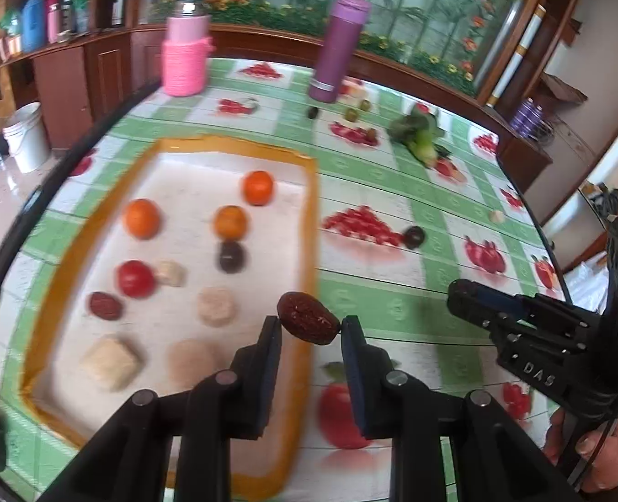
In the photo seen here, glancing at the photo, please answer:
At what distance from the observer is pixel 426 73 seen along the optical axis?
3.555 ft

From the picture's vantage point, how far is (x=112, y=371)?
0.134 m

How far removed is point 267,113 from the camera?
0.404 metres

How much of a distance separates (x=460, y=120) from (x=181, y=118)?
61.0 cm

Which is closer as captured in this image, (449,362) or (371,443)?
(371,443)

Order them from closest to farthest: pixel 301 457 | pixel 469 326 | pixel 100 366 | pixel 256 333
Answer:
pixel 100 366
pixel 301 457
pixel 256 333
pixel 469 326

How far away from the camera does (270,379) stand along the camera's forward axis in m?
0.084

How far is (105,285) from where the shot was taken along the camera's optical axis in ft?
0.611

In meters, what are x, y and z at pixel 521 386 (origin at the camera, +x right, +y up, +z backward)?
(0.243, -0.155, -0.225)

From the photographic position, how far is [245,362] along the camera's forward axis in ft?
0.278

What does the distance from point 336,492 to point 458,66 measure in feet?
5.246

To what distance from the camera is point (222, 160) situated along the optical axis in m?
0.287

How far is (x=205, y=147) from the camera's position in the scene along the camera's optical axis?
0.900ft

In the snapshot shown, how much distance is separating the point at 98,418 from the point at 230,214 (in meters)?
0.196

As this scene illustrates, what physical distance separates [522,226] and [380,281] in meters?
0.393

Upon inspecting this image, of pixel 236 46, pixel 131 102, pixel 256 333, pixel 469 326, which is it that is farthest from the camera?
pixel 236 46

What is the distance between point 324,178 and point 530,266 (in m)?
0.374

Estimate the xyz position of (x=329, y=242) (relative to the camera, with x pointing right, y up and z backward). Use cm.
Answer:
(2.0, 0.9, -27.6)

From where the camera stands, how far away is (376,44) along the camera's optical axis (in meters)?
1.002

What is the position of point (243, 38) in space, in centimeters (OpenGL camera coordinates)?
(-28.0, 91.2, -92.9)

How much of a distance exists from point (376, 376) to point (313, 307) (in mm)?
49

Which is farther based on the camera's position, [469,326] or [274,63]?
[274,63]

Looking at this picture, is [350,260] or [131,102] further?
[131,102]
